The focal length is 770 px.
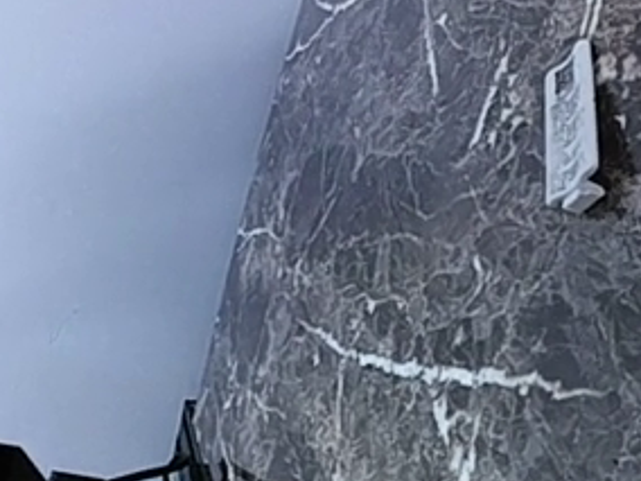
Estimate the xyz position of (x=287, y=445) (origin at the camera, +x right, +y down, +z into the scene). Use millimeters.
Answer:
(-19, 116, 429)

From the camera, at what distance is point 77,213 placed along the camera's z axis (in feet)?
2.318

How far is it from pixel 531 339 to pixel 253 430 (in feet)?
1.019

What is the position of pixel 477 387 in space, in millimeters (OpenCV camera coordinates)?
(52, 48, 251)

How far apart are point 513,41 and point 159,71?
0.477 meters

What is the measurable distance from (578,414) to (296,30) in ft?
1.754

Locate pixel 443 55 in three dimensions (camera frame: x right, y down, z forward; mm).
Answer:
(55, -86, 346)

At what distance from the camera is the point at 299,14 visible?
0.686 m

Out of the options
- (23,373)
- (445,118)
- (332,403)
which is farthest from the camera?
(23,373)

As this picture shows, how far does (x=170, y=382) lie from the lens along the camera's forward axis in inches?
29.94

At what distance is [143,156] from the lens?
71.0 cm

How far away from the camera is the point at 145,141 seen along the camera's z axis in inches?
27.87

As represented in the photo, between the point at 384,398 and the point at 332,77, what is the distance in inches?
10.40

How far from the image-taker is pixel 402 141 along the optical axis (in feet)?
1.204

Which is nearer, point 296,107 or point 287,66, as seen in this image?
point 296,107

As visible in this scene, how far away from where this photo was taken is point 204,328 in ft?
2.479

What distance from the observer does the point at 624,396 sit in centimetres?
18.1

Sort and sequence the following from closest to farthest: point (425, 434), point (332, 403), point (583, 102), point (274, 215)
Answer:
point (583, 102) < point (425, 434) < point (332, 403) < point (274, 215)

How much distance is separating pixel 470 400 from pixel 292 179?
12.94 inches

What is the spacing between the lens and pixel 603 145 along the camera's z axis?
21.6 centimetres

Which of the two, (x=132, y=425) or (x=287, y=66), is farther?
(x=132, y=425)

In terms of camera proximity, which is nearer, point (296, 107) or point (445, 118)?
point (445, 118)

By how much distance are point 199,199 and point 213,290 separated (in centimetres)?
9.0
